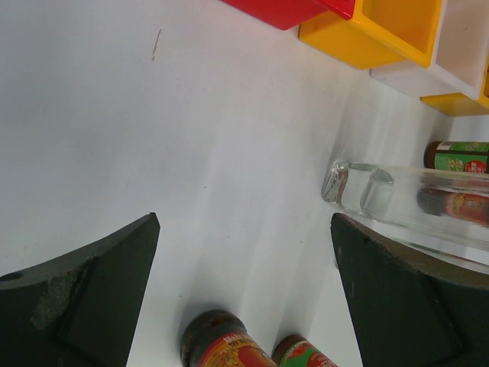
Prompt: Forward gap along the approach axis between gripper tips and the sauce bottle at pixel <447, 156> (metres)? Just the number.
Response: 0.226

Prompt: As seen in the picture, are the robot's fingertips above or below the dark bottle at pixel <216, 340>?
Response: above

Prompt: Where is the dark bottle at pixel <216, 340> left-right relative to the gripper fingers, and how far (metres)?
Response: 0.024 to the left

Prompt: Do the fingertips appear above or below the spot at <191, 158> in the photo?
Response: below

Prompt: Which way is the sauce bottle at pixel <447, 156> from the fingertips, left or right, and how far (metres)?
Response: 0.296 to the right

